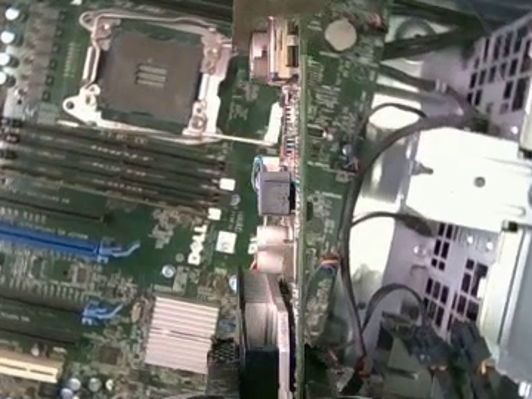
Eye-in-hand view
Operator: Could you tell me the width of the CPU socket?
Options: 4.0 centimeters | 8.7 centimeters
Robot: 8.7 centimeters
